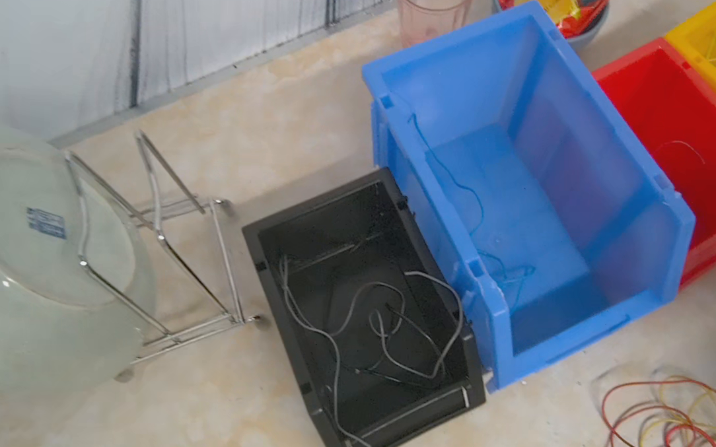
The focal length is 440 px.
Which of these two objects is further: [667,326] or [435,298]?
[667,326]

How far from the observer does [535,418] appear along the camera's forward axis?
329 millimetres

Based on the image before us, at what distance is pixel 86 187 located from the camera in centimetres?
31.1

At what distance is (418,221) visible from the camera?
0.348m

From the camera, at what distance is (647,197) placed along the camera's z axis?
0.959 feet

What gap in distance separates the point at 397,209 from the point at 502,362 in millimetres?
124

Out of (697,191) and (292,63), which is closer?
(697,191)

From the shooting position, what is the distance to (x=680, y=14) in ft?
1.672

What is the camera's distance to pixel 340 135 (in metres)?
0.456

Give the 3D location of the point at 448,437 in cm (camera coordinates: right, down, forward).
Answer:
(7.2, 15.8, 32.6)

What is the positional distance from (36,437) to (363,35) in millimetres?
462

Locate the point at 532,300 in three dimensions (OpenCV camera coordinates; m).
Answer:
(0.151, 0.064, 0.368)

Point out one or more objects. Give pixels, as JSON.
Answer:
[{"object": "wire rack", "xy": [208, 286]}]

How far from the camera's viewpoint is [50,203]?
28.5 cm

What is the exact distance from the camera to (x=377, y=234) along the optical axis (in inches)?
15.74

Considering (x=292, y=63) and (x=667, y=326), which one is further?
(x=292, y=63)

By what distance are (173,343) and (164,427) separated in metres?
0.063

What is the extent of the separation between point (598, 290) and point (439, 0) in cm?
29.5
